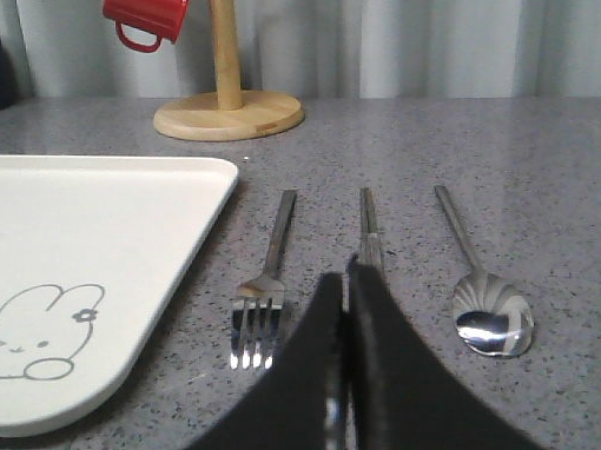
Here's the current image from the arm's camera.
In terms of distance from the camera, is the slim utensil handle at x=441, y=190 closer or farther than the fork at x=261, y=297? -> farther
Moving the silver spoon at x=493, y=321 toward the fork at x=261, y=297: is that a move to the left or to the right in this view? -> left
if the gripper shifts left, is it moving away from the slim utensil handle at x=441, y=190? -> Yes.
The silver spoon at x=493, y=321 doesn't move. Which way, right or left, does the tray at x=81, y=243 need to travel in the image to reach it? -> right
Which vertical direction in the image should the gripper move in to line up with the silver spoon at x=493, y=321? -> down
hey, quick one: if someone slid the slim utensil handle at x=441, y=190 over to the silver spoon at x=493, y=321, would it be getting closer to the camera or farther from it? -> closer
